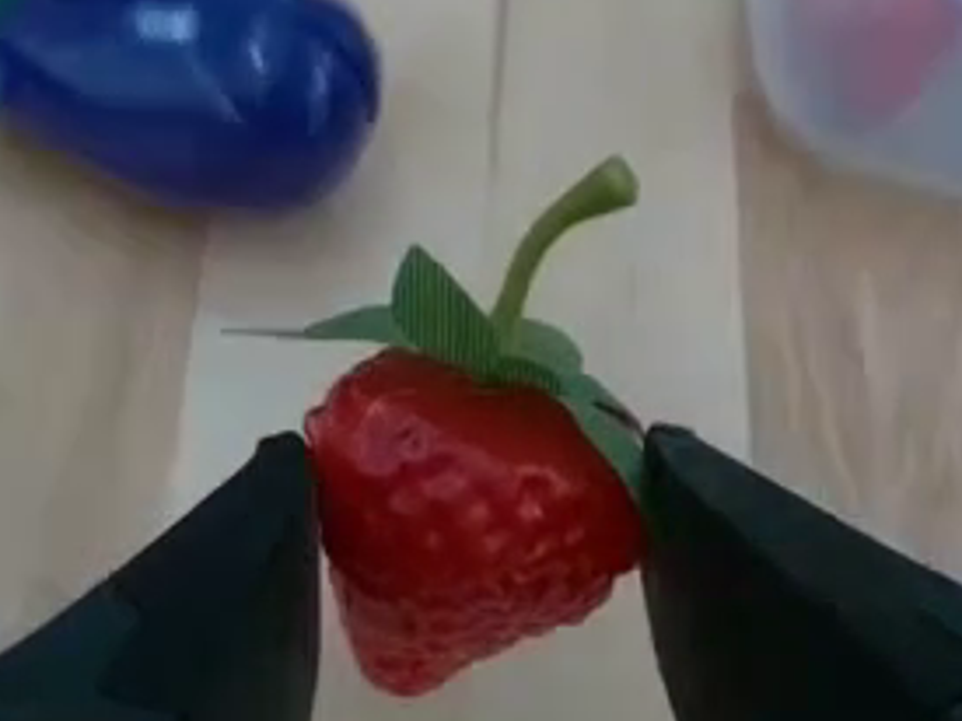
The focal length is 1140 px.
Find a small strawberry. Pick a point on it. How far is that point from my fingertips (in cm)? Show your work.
Where the fingertips would meet: pixel (477, 487), depth ≈ 11.0 cm
Small strawberry: pixel (474, 439), depth ≈ 9.7 cm
Ahead = object depth - fingertip depth = 9.7 - 11.0 = -1.3 cm
Right of the fingertips ≈ -0.1 cm
Down from the fingertips ≈ -0.6 cm
Total distance = √(ahead² + right² + down²) = √((-1.3)² + (-0.1)² + (-0.6)²) = 1.4 cm
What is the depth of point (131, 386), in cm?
16.2
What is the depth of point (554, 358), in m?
0.10
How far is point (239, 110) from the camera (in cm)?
14.8
